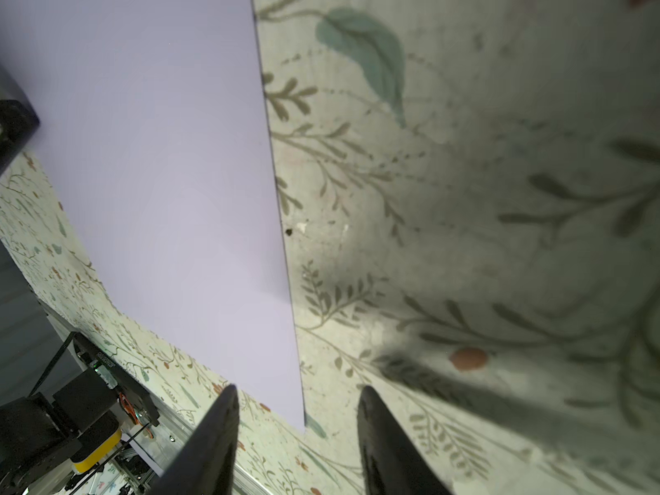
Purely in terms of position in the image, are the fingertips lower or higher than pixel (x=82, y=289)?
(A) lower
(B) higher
(A)
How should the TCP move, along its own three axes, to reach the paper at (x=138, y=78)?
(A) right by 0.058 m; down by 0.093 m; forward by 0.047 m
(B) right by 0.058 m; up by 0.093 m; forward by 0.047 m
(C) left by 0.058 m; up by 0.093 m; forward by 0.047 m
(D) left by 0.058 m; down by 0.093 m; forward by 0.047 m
(C)
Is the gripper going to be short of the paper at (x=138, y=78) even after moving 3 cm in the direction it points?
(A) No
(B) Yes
(B)
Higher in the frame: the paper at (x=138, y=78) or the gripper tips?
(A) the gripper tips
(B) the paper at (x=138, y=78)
(B)
